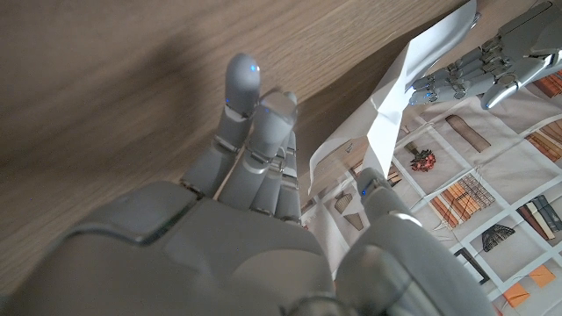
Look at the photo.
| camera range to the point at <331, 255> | 0.668m |
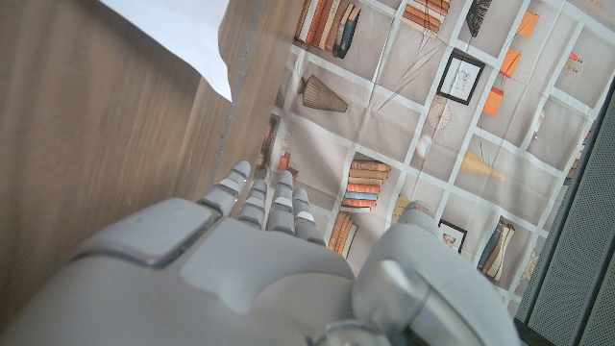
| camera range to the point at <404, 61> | 0.555m |
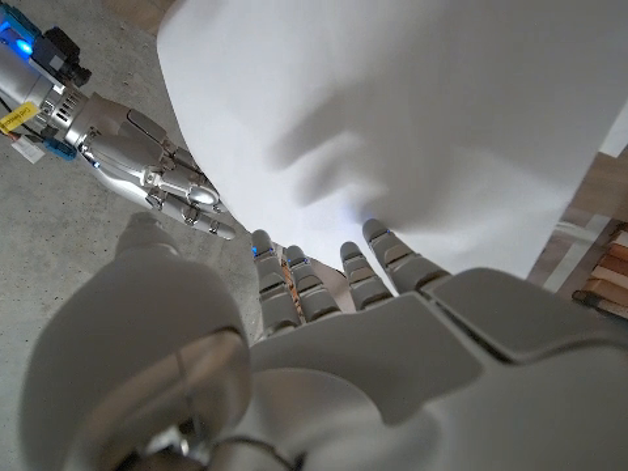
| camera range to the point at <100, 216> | 0.659m |
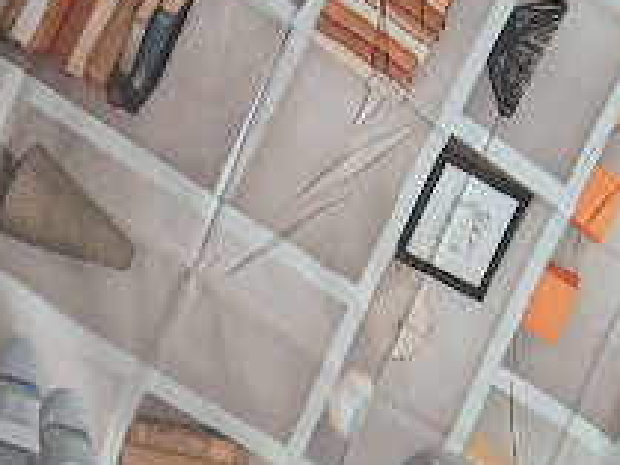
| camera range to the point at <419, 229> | 0.674m |
